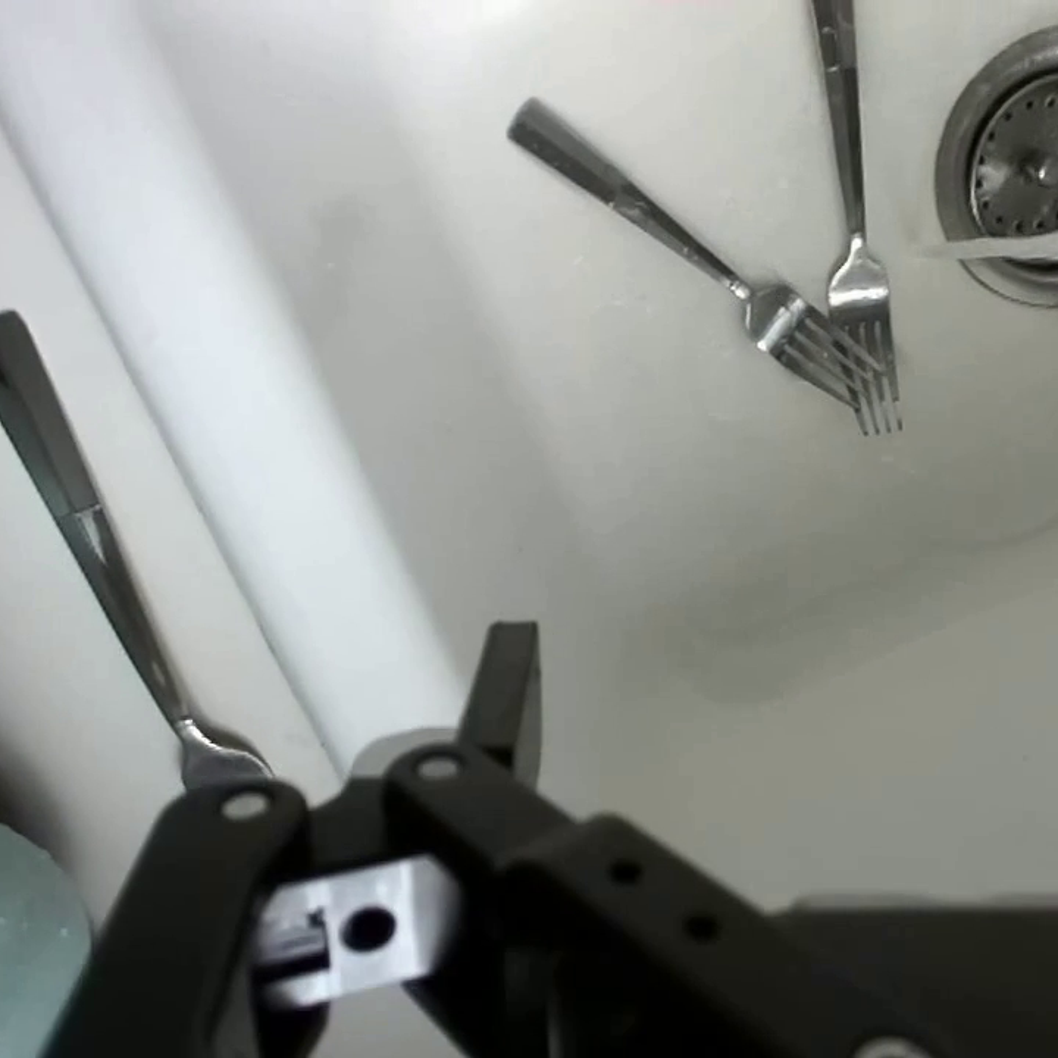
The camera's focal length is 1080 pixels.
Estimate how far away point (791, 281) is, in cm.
46.3
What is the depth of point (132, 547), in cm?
30.7
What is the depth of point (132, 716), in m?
0.320
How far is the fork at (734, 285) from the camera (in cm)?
45.4
